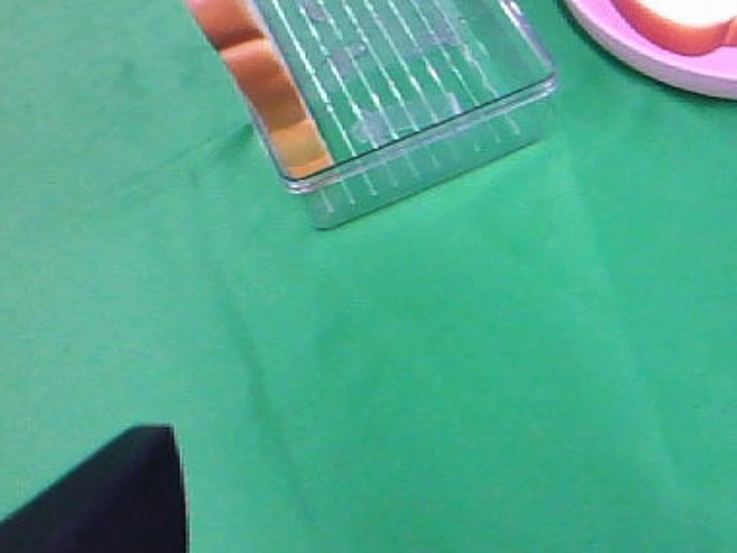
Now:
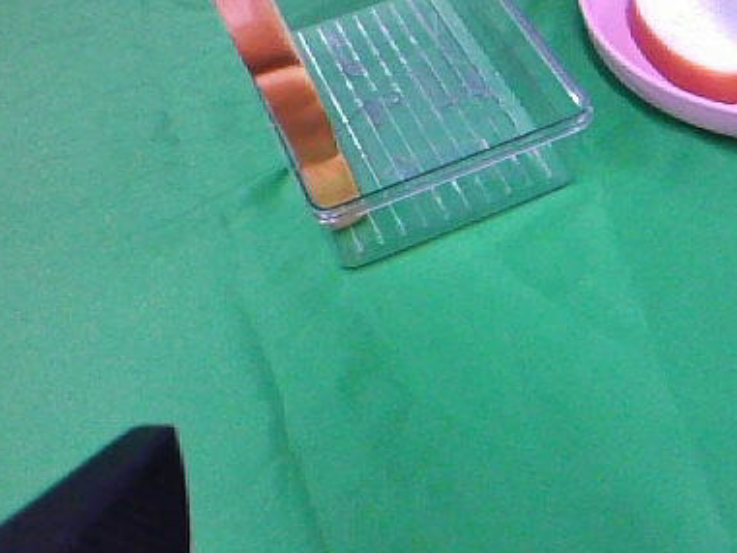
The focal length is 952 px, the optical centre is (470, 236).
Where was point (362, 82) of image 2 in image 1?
[327, 29]
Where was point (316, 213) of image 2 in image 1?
[287, 184]
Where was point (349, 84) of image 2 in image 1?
[313, 31]
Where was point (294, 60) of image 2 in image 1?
[258, 32]
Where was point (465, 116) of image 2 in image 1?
[432, 68]
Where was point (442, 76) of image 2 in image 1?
[409, 23]
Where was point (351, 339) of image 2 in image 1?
[326, 302]
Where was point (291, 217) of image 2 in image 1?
[259, 174]
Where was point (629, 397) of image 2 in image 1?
[595, 358]
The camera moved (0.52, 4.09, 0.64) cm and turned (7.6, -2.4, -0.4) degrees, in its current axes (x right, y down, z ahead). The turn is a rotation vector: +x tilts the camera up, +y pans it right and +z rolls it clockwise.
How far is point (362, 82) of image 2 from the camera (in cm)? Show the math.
In image 1: (327, 29)
Lens distortion: small
With the camera's turn undone = (327, 29) rotated by (-7.6, 2.4, 0.4) degrees = (371, 158)
Disparity in y = 158 - 82 = 76 px
Pixels from centre = 158 - 236 = -78 px
Depth = (focal length · move down - pixels from centre · move ahead) / disparity = (952 · 4.09 - (-78) · 0.64) / 76 = (3893.68 - (-49.92)) / 76 = 3943.6 / 76 = 51.9 cm
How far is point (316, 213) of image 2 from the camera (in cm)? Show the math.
In image 1: (287, 184)
Lens distortion: small
With the camera's turn undone = (287, 184) rotated by (-7.6, 2.4, 0.4) degrees = (328, 309)
Disparity in y = 309 - 213 = 96 px
Pixels from centre = 309 - 236 = 73 px
Depth = (focal length · move down - pixels from centre · move ahead) / disparity = (952 · 4.09 - 73 · 0.64) / 96 = (3893.68 - 46.72) / 96 = 3846.96 / 96 = 40.1 cm
